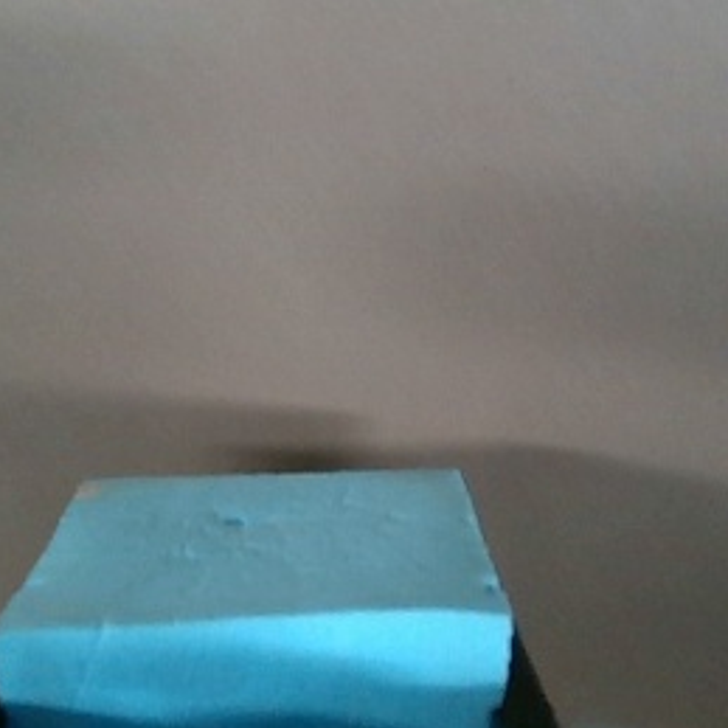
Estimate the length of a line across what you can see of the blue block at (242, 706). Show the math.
Real size ≈ 5.7 cm
Edges: (7, 706), (496, 706)
Apparent size = 496 − 7 = 489 px
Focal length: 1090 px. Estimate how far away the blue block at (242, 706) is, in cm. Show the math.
Depth = focal length × real size / apparent size = 1090 × 5.7 / 489 = 12.7 cm
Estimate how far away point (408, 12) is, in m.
0.198
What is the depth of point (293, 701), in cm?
12.5
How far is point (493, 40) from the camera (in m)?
0.198
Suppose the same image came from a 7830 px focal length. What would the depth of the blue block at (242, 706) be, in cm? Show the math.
Depth = focal length × real size / apparent size = 7830 × 5.7 / 489 = 91.3 cm
